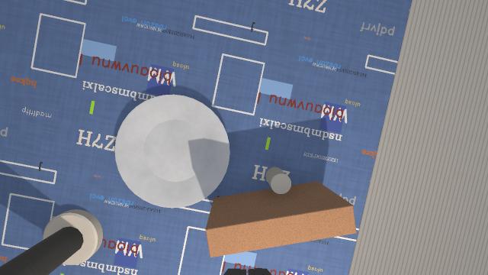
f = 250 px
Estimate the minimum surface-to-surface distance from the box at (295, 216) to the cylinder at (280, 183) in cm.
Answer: Roughly 0.5 cm.
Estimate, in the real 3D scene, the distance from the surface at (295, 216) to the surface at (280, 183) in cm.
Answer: Roughly 8.0 cm.
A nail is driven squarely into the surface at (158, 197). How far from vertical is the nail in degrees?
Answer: Roughly 24°.
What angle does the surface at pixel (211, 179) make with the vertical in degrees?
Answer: Roughly 65°.
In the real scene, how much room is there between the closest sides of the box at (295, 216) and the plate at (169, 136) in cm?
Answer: Roughly 1.2 cm.
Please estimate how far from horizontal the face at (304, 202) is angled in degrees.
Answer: Roughly 90°.
